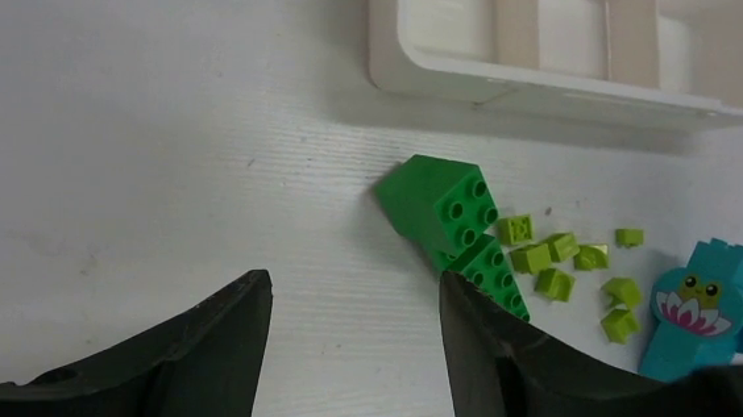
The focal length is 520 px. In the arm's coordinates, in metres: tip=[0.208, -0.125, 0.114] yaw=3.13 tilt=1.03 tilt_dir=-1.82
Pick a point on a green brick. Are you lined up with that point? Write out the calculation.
Green brick: pixel (436, 201)
Where the gripper would land if lowered straight down: (287, 280)
Gap right in the image: about 0.055 m
Gap up in the image: about 0.034 m
Image right, in the arm's axes = (cos(yaw), sin(yaw)) = (cos(3.13), sin(3.13)) = (-1.000, 0.012)
Image up, in the arm's axes = (-sin(yaw), cos(yaw)) = (-0.012, -1.000)
Move = gap right * image right + gap up * image up = 0.055 * (-1.000, 0.012) + 0.034 * (-0.012, -1.000) = (-0.055, -0.033) m
Target = tip + move = (0.208, -0.125) + (-0.055, -0.033) = (0.153, -0.158) m
Length of the move = sqrt((-0.055)^2 + (-0.033)^2) = 0.064 m
Lined up (within 0.02 m)? 0.064 >= 0.02, so no
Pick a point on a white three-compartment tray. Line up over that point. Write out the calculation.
White three-compartment tray: pixel (585, 13)
Where the gripper would land if lowered straight down: (287, 280)
Gap right in the image: about 0.189 m
Gap up in the image: about 0.169 m
Image right, in the arm's axes = (cos(yaw), sin(yaw)) = (cos(3.13), sin(3.13)) = (-1.000, 0.012)
Image up, in the arm's axes = (-sin(yaw), cos(yaw)) = (-0.012, -1.000)
Move = gap right * image right + gap up * image up = 0.189 * (-1.000, 0.012) + 0.169 * (-0.012, -1.000) = (-0.191, -0.167) m
Target = tip + move = (0.208, -0.125) + (-0.191, -0.167) = (0.017, -0.292) m
Length of the move = sqrt((-0.191)^2 + (-0.167)^2) = 0.254 m
Lined up before the move (within 0.02 m)? 0.254 >= 0.02, so no
